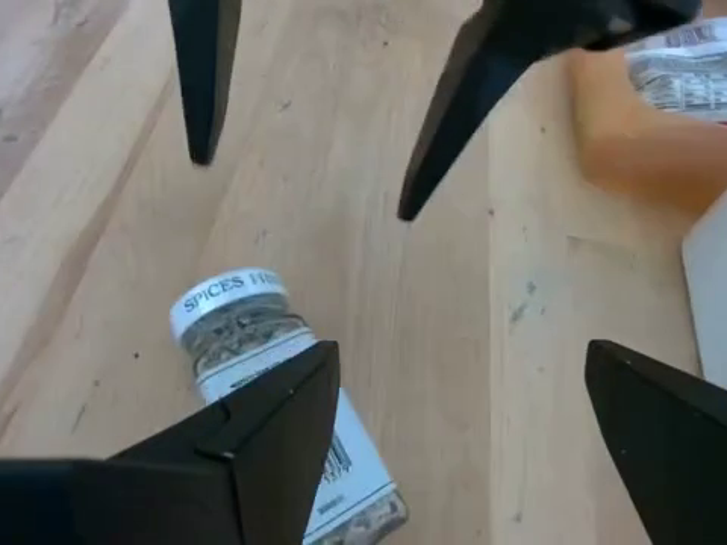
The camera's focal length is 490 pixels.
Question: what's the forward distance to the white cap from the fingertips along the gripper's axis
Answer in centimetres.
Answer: The white cap is 7.2 cm ahead.

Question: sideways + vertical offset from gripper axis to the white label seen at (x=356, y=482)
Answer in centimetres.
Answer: 2.9 cm left and 6.0 cm down should do it.

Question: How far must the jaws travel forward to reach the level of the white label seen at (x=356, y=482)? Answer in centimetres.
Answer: 2.5 cm ahead.

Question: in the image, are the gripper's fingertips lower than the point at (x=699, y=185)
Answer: Yes.

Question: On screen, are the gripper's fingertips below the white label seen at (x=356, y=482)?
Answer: No.

